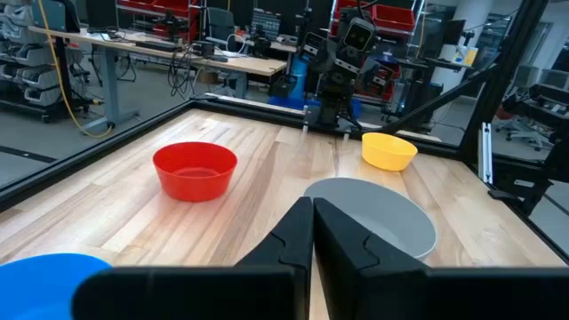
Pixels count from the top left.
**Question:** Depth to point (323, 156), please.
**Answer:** 61 cm.

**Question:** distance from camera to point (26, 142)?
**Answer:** 210 cm.

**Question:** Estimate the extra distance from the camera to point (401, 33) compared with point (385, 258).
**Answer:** 335 cm.

